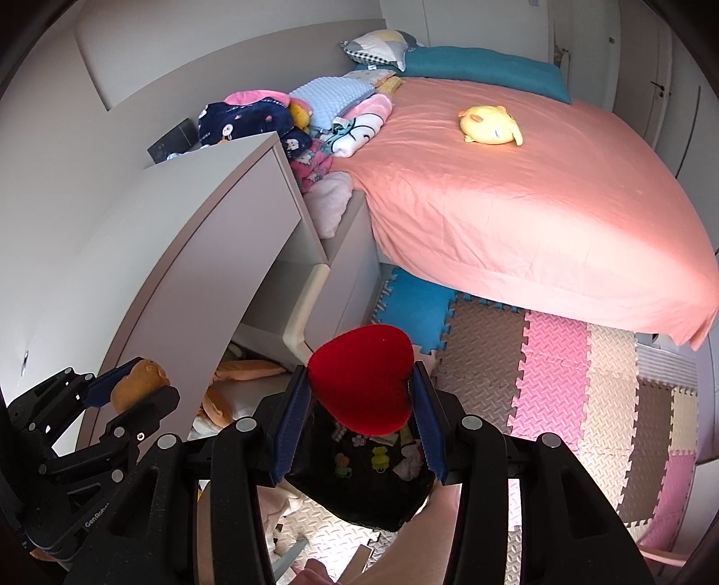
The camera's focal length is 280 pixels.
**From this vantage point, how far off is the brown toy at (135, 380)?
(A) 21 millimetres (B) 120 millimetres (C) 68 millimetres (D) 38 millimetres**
(B) 120 millimetres

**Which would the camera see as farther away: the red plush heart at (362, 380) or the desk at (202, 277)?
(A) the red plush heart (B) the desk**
(B) the desk

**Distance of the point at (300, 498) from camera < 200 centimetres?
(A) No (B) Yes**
(B) Yes

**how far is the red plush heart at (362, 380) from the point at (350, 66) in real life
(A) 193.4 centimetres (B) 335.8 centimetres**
(A) 193.4 centimetres

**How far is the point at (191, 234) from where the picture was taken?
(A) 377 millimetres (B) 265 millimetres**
(B) 265 millimetres

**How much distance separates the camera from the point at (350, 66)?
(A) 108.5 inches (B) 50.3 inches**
(B) 50.3 inches

